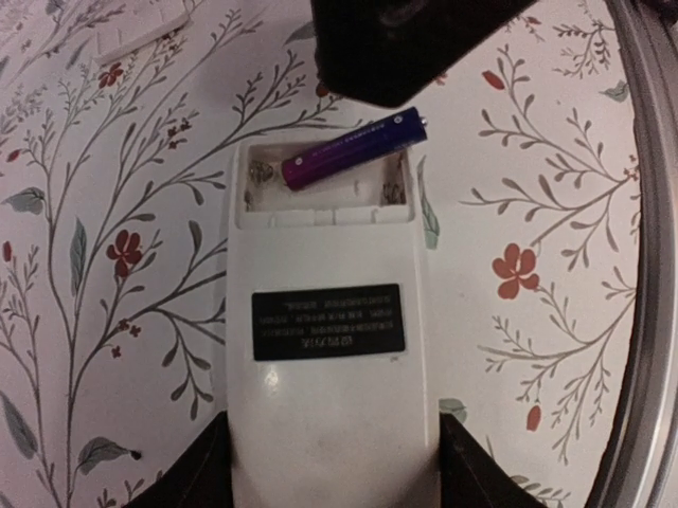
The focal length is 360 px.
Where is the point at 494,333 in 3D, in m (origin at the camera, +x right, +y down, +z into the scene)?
(0.049, 0.027, 0.103)

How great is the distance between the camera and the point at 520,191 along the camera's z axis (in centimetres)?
11.6

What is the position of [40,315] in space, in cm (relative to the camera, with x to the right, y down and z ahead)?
(-11.1, 2.5, 10.3)

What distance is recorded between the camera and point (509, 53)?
133mm

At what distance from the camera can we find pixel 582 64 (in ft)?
0.44

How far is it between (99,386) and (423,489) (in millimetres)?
105

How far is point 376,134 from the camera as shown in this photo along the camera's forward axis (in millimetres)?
96

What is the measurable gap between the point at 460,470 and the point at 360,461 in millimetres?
24

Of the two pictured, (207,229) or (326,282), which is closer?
(326,282)

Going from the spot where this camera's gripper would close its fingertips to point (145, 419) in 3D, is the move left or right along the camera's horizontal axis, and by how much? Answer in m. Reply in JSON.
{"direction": "left", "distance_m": 0.061}

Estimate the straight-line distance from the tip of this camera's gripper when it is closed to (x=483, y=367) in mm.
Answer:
48

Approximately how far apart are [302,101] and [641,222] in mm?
147

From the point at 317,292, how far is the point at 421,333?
0.090 feet

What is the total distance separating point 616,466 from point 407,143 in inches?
5.51

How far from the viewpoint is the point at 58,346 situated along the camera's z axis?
0.329 feet

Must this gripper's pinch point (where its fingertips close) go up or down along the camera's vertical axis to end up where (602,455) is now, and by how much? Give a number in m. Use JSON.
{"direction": "down", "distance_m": 0.023}

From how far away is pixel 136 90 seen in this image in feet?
0.42

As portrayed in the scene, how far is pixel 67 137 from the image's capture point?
0.400 ft

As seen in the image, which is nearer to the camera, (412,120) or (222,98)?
(412,120)

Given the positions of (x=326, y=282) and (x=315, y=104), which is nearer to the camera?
(x=326, y=282)

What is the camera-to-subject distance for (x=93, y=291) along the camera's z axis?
10.6cm

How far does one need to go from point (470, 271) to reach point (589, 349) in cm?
5.4

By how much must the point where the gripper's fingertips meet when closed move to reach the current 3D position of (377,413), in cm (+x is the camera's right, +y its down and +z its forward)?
(1.0, -1.3, -1.4)

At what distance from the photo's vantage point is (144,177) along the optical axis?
11.6cm

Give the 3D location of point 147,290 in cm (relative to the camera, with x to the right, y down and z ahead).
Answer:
(-6.1, 1.4, 10.6)
